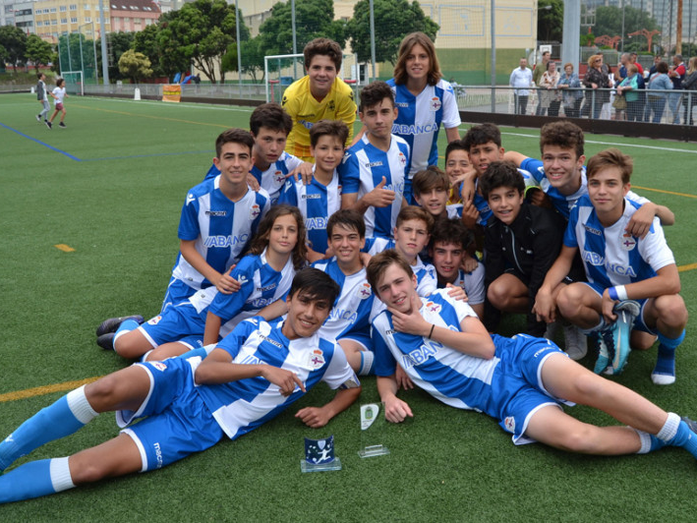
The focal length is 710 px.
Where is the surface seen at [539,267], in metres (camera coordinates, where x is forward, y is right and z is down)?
(4.18, 1.12, 0.04)

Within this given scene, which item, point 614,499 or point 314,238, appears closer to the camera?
point 614,499

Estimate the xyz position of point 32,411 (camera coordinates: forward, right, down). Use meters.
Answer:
(3.73, -1.68, 0.80)

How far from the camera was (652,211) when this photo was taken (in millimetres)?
3708

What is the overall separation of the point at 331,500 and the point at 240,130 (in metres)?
2.42

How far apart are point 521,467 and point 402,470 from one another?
20.4 inches

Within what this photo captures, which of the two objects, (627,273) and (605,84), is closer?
(627,273)

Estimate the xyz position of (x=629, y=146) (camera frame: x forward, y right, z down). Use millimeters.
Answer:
(14084, 5558, -2265)

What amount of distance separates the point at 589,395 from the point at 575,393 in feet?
0.23

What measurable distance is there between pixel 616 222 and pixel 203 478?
249 cm

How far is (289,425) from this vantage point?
3.59 metres

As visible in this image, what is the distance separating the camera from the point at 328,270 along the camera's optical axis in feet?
13.4

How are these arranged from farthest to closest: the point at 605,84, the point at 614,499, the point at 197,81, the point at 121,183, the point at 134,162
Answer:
the point at 197,81
the point at 605,84
the point at 134,162
the point at 121,183
the point at 614,499

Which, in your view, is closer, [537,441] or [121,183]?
[537,441]

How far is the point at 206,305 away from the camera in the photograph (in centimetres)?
443

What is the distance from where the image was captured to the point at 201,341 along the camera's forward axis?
14.2 feet

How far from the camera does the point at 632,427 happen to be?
122 inches

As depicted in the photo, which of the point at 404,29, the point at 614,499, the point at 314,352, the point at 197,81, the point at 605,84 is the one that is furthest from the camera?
the point at 197,81

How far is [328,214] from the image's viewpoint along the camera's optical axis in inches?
184

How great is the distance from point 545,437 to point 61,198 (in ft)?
29.4

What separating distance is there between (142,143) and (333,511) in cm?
1653

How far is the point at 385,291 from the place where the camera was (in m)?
3.57

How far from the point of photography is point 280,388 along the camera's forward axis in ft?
10.8
